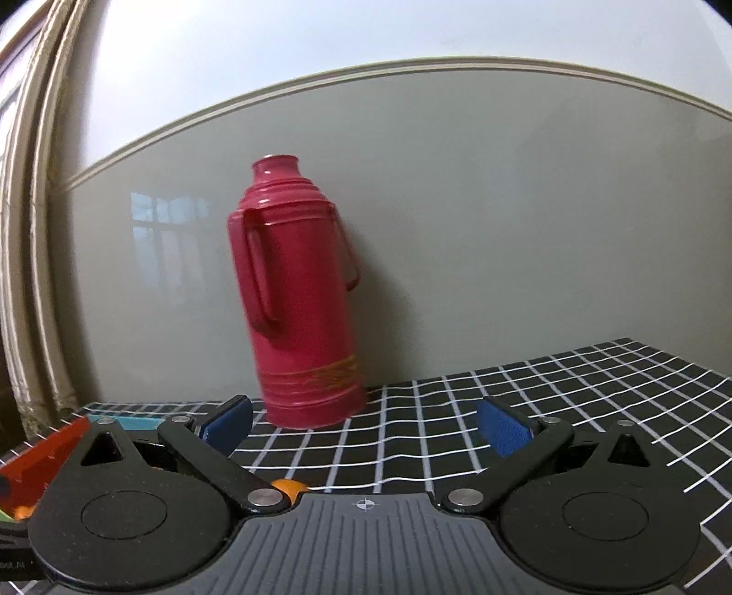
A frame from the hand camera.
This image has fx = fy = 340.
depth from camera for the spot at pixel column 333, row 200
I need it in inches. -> That's 21.1 inches.
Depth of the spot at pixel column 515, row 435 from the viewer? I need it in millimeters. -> It's about 96 millimeters away.
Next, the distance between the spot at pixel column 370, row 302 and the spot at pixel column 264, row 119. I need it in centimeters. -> ~38.6 centimeters
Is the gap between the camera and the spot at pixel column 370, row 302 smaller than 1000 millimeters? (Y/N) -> Y
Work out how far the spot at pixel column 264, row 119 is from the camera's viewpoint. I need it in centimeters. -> Depth: 52.6 centimeters.
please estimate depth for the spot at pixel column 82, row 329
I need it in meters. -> 0.618 meters from the camera.
